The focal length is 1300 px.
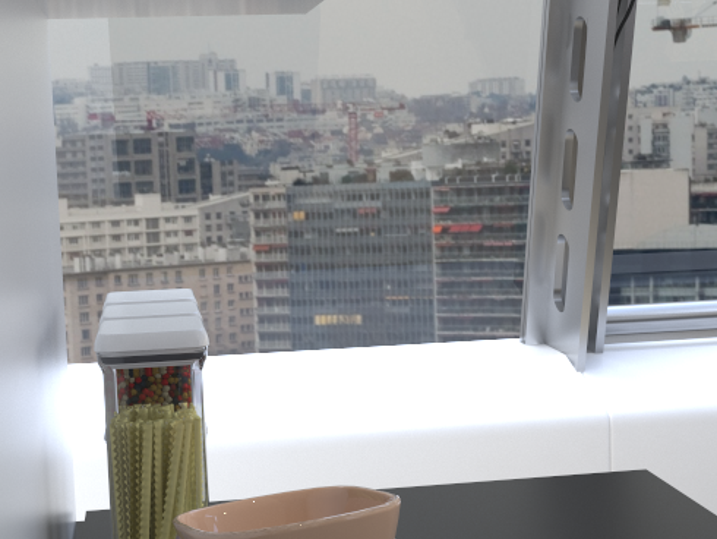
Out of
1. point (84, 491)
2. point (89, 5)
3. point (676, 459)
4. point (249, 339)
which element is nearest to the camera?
point (89, 5)

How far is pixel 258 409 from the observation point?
325 centimetres

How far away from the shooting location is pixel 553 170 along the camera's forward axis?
3548 millimetres

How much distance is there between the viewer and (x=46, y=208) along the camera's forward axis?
150 cm

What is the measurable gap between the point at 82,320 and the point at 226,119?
681mm

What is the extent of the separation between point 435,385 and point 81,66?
4.00 feet

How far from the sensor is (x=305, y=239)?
139 inches

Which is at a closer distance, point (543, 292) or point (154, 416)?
point (154, 416)

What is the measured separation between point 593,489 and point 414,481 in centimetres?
144

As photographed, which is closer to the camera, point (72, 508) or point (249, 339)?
point (72, 508)

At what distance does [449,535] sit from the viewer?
5.31 feet

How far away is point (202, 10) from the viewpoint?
1660 mm

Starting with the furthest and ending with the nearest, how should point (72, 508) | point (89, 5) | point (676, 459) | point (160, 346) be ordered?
point (676, 459), point (72, 508), point (89, 5), point (160, 346)

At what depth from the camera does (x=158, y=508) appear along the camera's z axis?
4.25ft

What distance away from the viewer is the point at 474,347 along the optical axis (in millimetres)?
3714

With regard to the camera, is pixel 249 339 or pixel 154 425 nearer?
pixel 154 425

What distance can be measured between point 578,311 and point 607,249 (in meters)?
0.18

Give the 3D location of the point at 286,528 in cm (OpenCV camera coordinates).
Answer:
(-6, 20, 102)

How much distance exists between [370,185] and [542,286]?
58 centimetres

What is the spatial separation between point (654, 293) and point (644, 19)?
2.64 ft

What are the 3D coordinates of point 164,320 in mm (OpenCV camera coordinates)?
(-203, 53, 1357)

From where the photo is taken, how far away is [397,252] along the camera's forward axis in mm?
3594

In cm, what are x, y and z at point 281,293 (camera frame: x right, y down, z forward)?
(-21, 7, 358)
